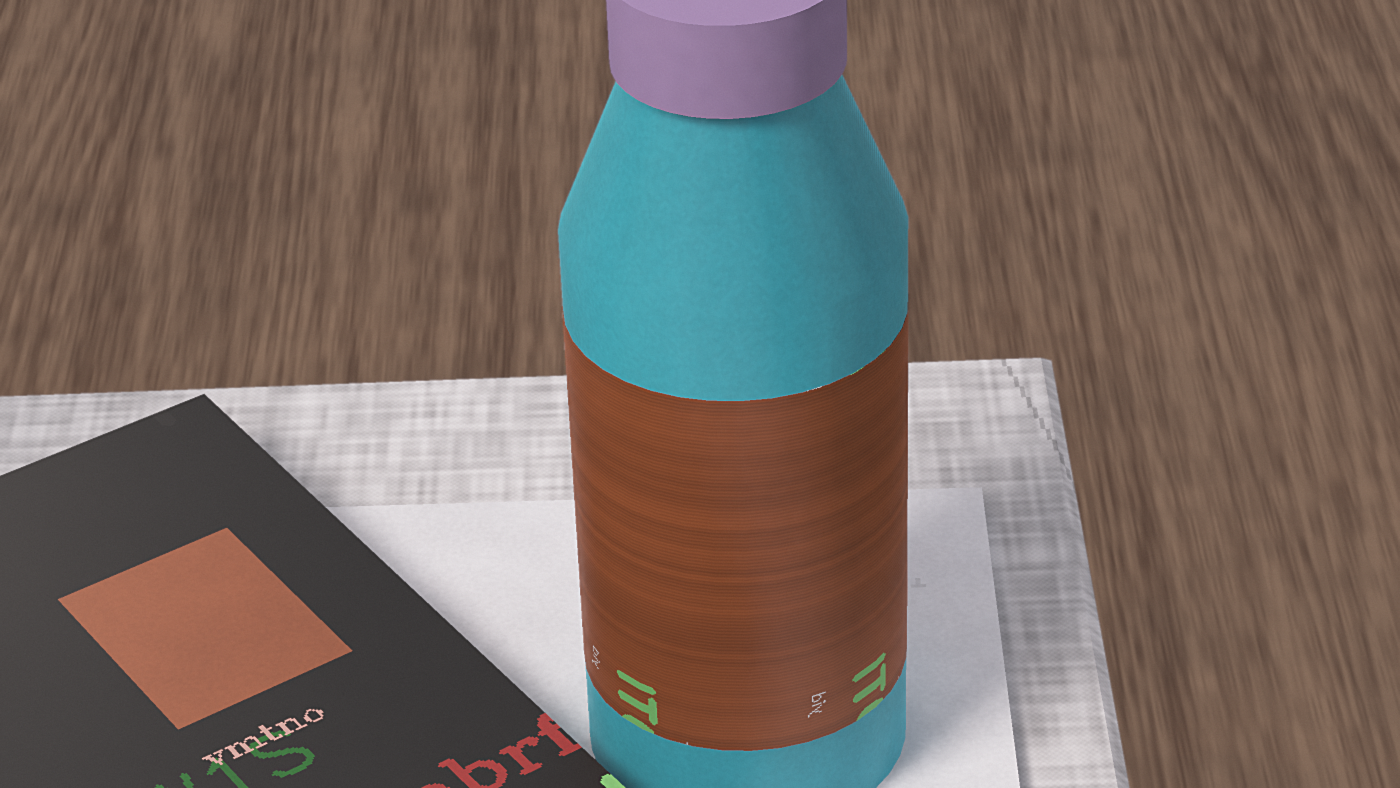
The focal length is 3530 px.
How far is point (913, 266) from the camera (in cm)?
200.3
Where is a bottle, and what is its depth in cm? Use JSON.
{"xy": [738, 405], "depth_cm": 44.8}
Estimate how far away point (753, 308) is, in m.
0.44
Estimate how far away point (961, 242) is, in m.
2.02
